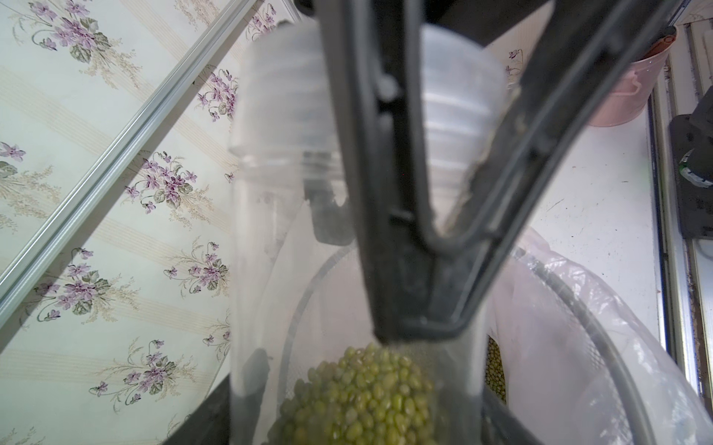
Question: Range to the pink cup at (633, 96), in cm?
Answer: Depth: 39.3 cm.

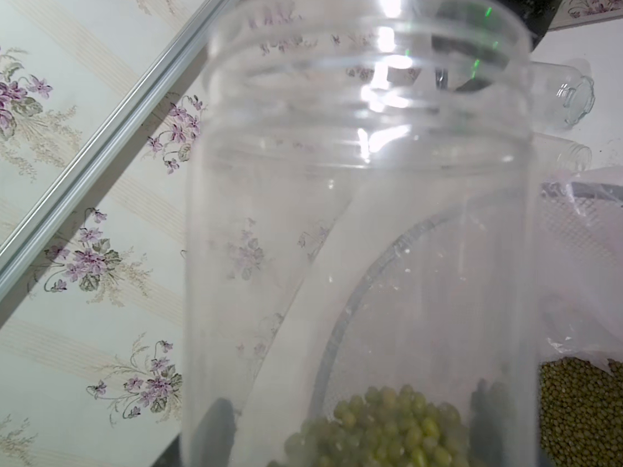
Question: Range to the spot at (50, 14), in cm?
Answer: Depth: 47.9 cm.

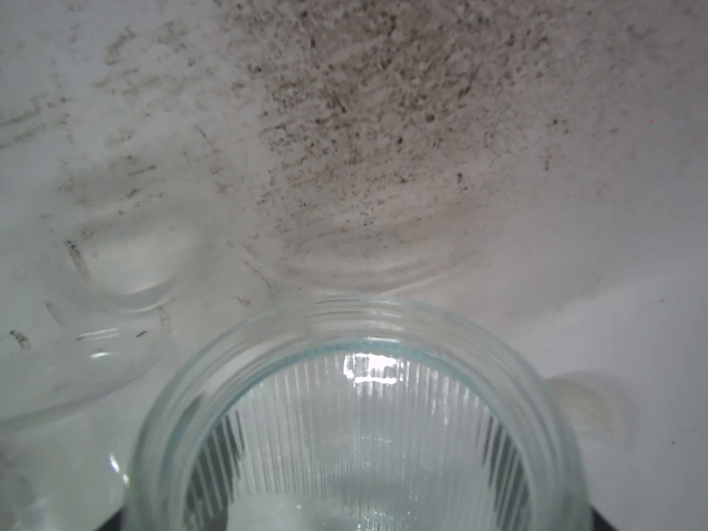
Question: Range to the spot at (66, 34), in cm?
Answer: Depth: 9.0 cm.

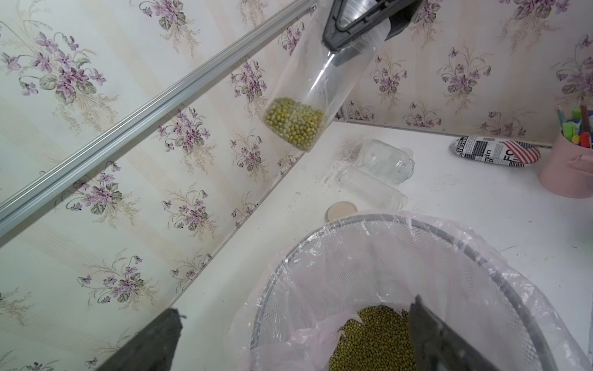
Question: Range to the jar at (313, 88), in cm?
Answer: Depth: 21.1 cm.

